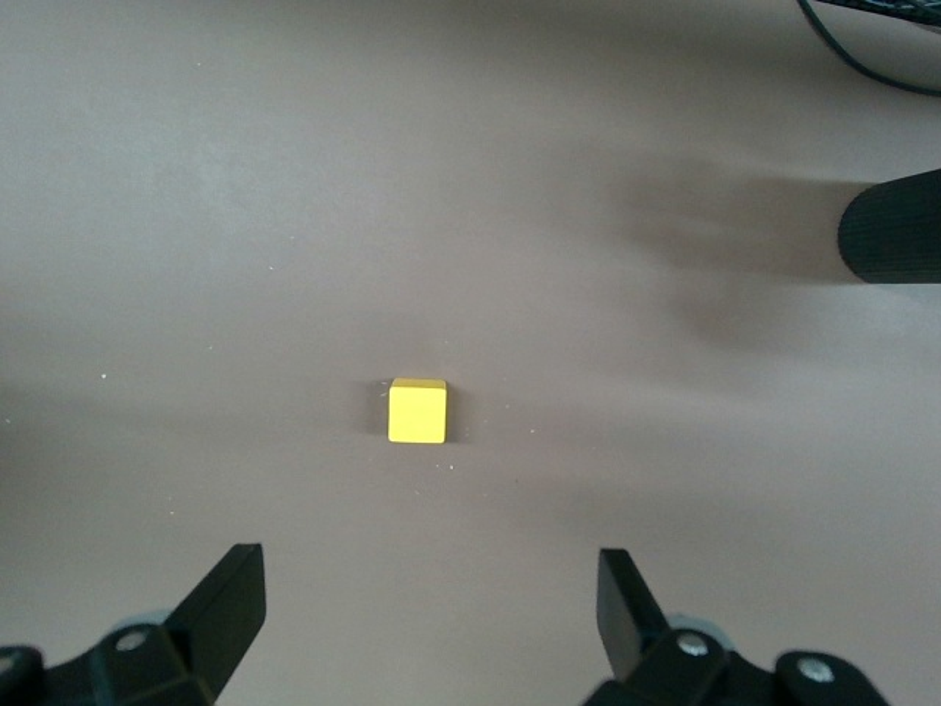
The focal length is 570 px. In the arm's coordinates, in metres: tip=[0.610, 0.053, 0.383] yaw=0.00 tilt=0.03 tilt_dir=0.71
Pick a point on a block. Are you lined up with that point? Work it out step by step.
Block: pixel (416, 411)
Where the gripper would land: (450, 378)
Gap right in the picture ~ -0.029 m
Gap up in the picture ~ -0.021 m
Picture right, in the arm's axes = (cos(yaw), sin(yaw)) = (cos(0.00), sin(0.00)) = (1.000, 0.000)
Picture up, in the arm's axes = (-sin(yaw), cos(yaw)) = (0.000, 1.000)
Move = gap right * picture right + gap up * picture up = -0.029 * (1.000, 0.000) + (-0.021) * (0.000, 1.000) = (-0.029, -0.021) m
New position = tip + move = (0.610, 0.053) + (-0.029, -0.021) = (0.581, 0.032) m
Distance to move = sqrt((-0.029)**2 + (-0.021)**2) = 0.036 m
Lined up (within 0.02 m)? 0.036 >= 0.02, so no
